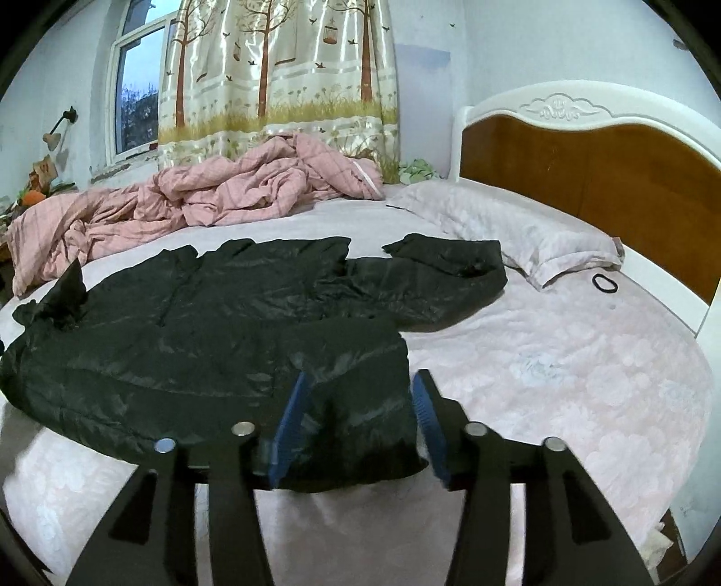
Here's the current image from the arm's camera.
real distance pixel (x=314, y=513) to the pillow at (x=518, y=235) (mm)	516
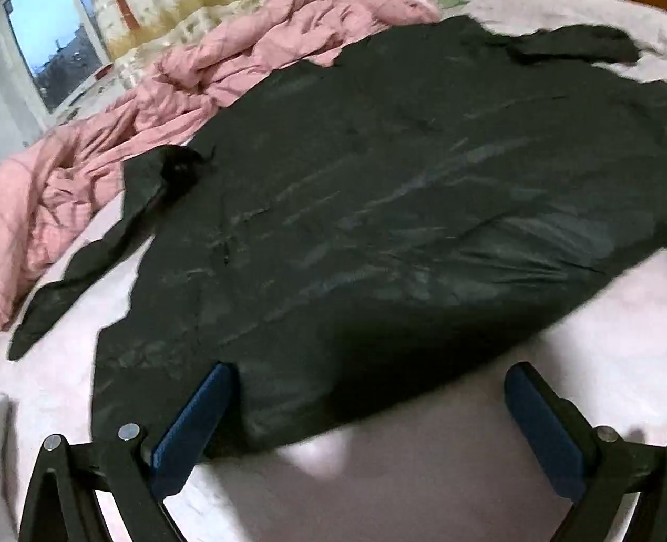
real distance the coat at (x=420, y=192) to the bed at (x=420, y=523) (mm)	156
